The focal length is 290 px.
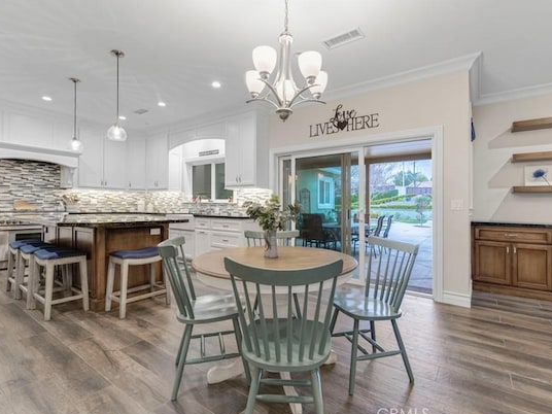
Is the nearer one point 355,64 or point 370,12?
point 370,12

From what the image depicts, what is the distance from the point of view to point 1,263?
15.9 feet

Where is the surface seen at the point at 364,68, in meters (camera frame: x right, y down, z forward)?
(1.08, -1.69, 3.49)

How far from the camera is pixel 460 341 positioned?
7.98 ft

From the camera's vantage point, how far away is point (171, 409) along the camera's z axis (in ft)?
5.53

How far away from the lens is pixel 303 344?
1342 millimetres

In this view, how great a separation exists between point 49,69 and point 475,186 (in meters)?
5.99

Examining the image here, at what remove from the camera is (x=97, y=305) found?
3.17 metres

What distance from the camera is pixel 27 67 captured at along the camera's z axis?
366 cm

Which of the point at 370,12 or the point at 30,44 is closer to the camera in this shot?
the point at 370,12

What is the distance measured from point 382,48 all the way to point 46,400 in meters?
3.96

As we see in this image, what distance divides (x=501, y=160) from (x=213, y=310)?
4.46 m

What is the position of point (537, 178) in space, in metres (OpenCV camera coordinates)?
(3.57, -0.39, 3.86)

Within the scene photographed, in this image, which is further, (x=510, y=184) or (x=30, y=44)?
(x=510, y=184)

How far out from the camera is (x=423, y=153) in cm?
706

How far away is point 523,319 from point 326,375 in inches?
91.7

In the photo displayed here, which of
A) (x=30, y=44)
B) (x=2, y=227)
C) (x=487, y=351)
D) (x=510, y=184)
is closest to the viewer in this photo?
(x=487, y=351)

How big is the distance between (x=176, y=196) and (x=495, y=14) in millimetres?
6268

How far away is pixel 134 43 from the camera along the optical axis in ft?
10.0

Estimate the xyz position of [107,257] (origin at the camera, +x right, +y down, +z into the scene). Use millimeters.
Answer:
(-1856, 561, 3294)

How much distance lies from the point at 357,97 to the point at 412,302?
9.16 feet

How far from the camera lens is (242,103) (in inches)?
191

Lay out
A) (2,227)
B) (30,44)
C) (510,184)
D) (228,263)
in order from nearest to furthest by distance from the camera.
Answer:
(228,263), (30,44), (510,184), (2,227)
